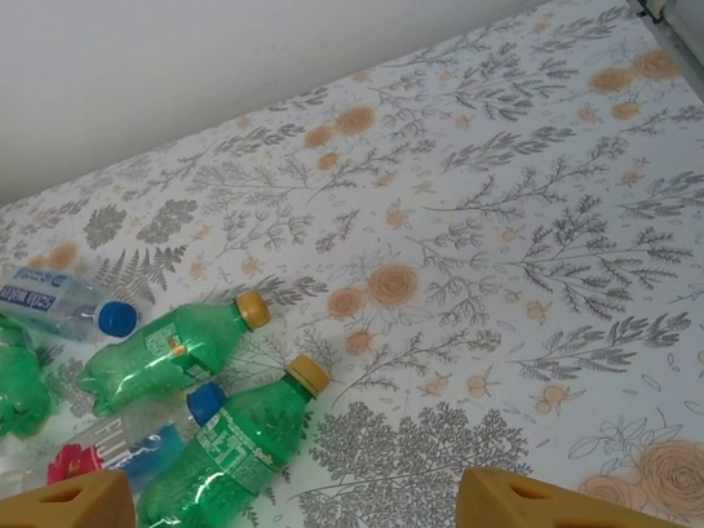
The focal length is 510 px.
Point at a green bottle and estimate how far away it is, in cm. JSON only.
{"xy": [234, 457], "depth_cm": 32.6}
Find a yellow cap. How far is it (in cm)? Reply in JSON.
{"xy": [304, 368], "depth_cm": 35.4}
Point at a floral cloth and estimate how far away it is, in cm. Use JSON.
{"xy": [464, 225], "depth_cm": 41.2}
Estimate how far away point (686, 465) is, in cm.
28.6
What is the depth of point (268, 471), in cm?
33.3
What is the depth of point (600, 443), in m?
0.305
